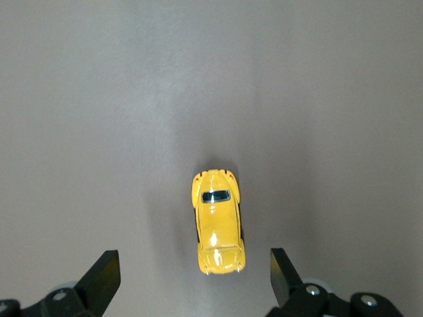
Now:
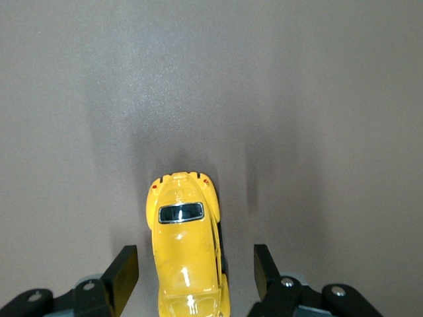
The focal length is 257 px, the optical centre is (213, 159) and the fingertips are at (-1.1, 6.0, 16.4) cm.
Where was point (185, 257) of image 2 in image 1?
[217, 225]
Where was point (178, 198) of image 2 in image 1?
[213, 187]
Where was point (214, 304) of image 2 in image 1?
[235, 256]
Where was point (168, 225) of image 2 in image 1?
[207, 204]
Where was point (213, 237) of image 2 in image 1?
[235, 213]
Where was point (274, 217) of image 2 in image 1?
[277, 200]
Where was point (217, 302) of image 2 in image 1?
[237, 255]
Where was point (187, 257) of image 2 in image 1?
[218, 225]
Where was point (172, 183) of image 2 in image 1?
[209, 177]
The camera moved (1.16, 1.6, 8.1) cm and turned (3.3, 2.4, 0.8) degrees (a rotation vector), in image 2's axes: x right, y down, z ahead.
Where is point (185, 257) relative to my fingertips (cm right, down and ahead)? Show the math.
In image 1: (217, 225)
Lens distortion: small
With the camera's turn undone = (217, 225) rotated by (-3.3, -2.4, -0.8) degrees = (207, 241)
Disparity in x = 207 - 185 = 22 px
Pixels from centre = 207 - 213 = -6 px
Depth = (focal length * move right - pixels from centre * move ahead) / disparity = (257 * 1.16 - (-6) * 8.1) / 22 = (298.12 - (-48.6)) / 22 = 346.72 / 22 = 15.8 cm
Right of the camera = (x - centre x) * depth / focal length = (185 - 213) * 15.8 / 257 = -1.7 cm
Down from the camera = (y - centre y) * depth / focal length = (257 - 159) * 15.8 / 257 = 6.0 cm
From the fingertips = (right, down, depth) - fingertips = (-1.7, 6.0, 15.8) - (-1.1, 6.0, 16.4) = (-0.6, 0.0, -0.6) cm
If I closed now, would that point be between the fingertips? yes
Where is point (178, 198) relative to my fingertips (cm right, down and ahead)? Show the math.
In image 1: (213, 187)
Lens distortion: small
With the camera's turn undone = (213, 187) rotated by (-3.3, -2.4, -0.8) degrees = (203, 202)
Disparity in x = 203 - 178 = 25 px
Pixels from centre = 203 - 213 = -10 px
Depth = (focal length * move right - pixels from centre * move ahead) / disparity = (257 * 1.16 - (-10) * 8.1) / 25 = (298.12 - (-81)) / 25 = 379.12 / 25 = 15.2 cm
Right of the camera = (x - centre x) * depth / focal length = (178 - 213) * 15.2 / 257 = -2.1 cm
Down from the camera = (y - centre y) * depth / focal length = (198 - 159) * 15.2 / 257 = 2.3 cm
From the fingertips = (right, down, depth) - fingertips = (-2.1, 2.3, 15.2) - (-1.1, 6.0, 16.4) = (-1.0, -3.7, -1.2) cm
If I closed now, would that point be between the fingertips? no
